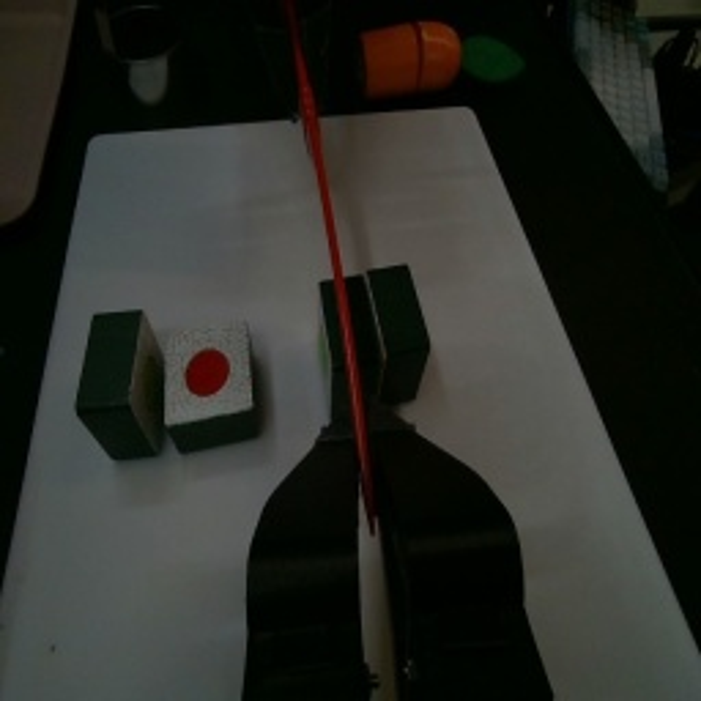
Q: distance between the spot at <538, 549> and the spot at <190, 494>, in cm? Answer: 15.1 cm.
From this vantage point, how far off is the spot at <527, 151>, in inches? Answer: 12.0 in.
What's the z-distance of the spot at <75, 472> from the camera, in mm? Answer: 185 mm.
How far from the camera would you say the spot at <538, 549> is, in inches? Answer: 7.1 in.
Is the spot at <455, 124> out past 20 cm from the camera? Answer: Yes.
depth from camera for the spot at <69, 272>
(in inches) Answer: 9.2 in.
